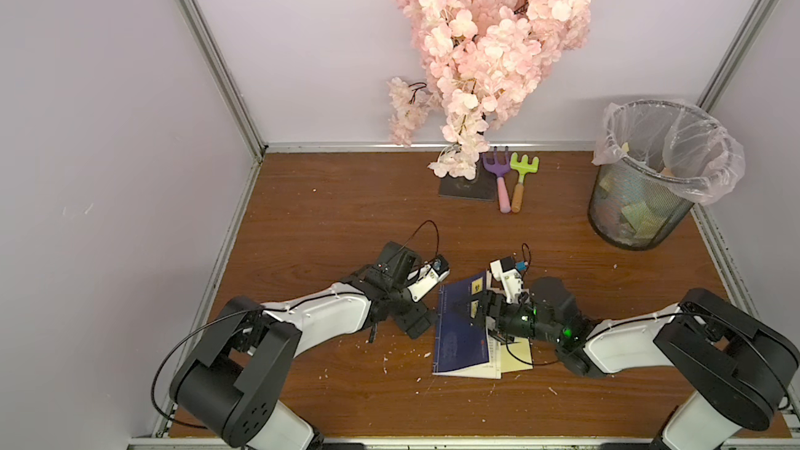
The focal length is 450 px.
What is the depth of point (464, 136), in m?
0.767
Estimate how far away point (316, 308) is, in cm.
56.4
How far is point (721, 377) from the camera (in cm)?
45.7
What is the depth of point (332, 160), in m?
1.241
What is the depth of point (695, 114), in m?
0.924
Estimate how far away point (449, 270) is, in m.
0.860
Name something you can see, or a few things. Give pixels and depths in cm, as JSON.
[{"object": "green rake wooden handle", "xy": [522, 166], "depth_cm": 118.4}, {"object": "black mesh trash bin", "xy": [656, 161], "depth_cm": 103.3}, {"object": "pink cherry blossom tree", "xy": [476, 33], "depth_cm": 67.4}, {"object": "purple fork pink handle", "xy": [497, 168], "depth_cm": 118.4}, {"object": "clear plastic bin liner", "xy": [677, 146], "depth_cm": 95.7}]
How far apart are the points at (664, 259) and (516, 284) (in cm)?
41.6
